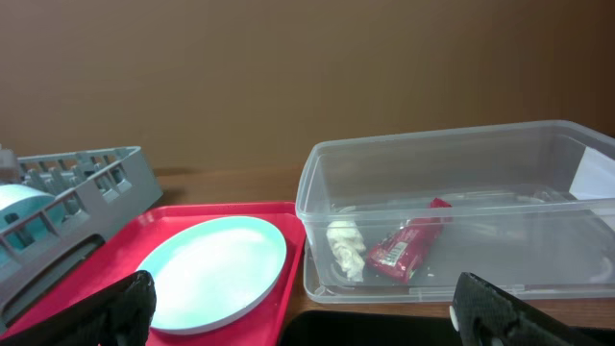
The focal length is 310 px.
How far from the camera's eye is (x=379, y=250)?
0.286 m

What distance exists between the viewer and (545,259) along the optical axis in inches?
10.52

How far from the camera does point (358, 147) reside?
1.371 ft

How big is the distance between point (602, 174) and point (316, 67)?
0.414m

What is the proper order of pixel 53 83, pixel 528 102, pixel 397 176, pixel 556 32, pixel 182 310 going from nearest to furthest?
pixel 182 310
pixel 397 176
pixel 556 32
pixel 528 102
pixel 53 83

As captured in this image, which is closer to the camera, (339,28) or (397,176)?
(397,176)

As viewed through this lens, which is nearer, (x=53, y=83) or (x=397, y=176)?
(x=397, y=176)

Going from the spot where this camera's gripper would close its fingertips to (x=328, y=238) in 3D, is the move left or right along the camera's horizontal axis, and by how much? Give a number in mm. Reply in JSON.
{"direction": "right", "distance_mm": 23}

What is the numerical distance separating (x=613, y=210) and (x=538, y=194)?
183 millimetres

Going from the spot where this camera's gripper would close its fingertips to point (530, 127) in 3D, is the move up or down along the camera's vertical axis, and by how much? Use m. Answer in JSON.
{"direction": "up", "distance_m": 0.089}

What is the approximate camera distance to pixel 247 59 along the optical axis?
1.844 feet

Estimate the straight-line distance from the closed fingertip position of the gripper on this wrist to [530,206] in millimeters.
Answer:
228

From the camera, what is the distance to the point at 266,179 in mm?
598

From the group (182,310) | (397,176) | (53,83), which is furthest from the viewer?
(53,83)

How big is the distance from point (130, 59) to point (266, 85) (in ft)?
0.883

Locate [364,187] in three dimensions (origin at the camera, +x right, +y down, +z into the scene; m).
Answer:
(0.086, 0.023, 0.449)

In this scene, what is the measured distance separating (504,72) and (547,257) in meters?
0.368

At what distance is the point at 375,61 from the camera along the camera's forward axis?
535mm

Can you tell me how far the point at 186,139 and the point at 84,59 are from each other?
24.5 cm

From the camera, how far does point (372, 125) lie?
0.587 m

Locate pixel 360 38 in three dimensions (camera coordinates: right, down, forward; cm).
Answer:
(9.5, -22.4, 52.3)

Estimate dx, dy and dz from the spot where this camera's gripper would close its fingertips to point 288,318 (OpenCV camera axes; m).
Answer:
(-0.015, 0.109, 0.209)

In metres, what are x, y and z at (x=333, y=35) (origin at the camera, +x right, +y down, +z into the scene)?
(0.050, -0.231, 0.526)

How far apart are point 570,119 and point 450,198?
0.307 meters

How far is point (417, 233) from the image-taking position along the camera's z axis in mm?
271

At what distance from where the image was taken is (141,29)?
564 mm
